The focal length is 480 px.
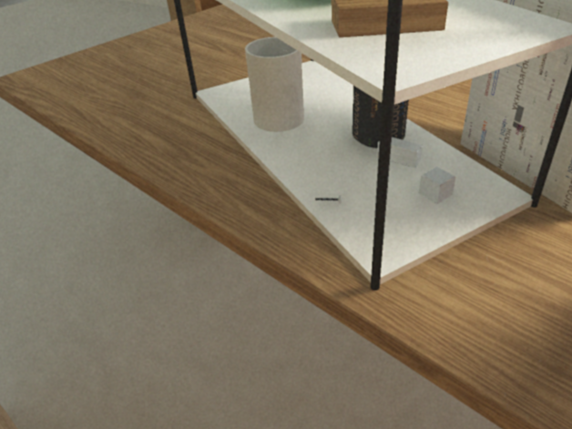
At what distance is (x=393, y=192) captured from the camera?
576mm

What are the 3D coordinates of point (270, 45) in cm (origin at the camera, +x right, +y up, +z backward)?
(-2.1, 24.6, -69.4)

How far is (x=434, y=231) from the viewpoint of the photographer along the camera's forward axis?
0.519m

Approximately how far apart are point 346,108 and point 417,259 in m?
0.332

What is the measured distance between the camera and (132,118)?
781mm

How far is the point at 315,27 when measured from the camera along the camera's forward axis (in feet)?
1.509

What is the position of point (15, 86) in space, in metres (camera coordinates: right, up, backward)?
(-0.492, 0.235, -0.904)

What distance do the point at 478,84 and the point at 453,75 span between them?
0.262 m

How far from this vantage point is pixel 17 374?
1.373 meters

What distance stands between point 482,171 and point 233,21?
0.759 m

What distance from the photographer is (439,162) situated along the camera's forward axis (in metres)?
0.618

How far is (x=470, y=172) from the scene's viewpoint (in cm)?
59.7

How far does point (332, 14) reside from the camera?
457 millimetres

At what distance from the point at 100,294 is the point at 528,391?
142.2 centimetres

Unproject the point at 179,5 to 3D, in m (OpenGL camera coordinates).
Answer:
(-0.159, 0.315, -0.727)

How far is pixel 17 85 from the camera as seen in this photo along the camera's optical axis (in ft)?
2.975

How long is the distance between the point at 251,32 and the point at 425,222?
2.333 ft
